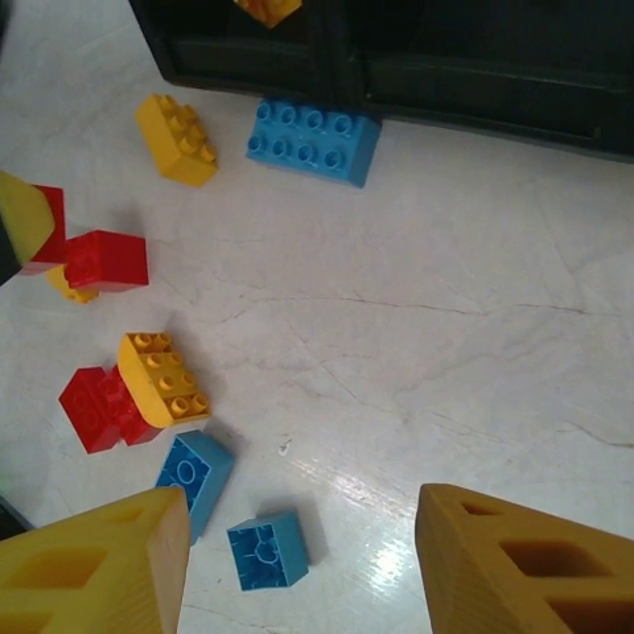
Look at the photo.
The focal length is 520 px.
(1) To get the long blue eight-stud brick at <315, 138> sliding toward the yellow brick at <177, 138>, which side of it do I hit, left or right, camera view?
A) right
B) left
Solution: A) right
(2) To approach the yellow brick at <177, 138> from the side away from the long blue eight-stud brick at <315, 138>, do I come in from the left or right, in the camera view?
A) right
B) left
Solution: B) left
